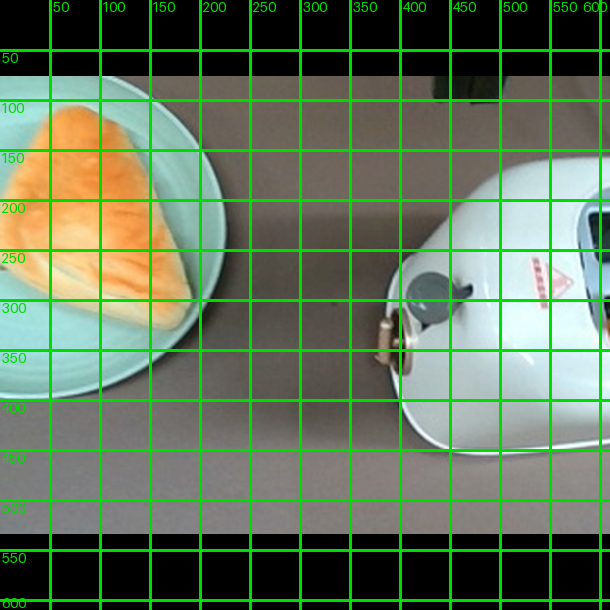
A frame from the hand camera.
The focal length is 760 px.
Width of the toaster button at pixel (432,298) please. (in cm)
2.4 cm
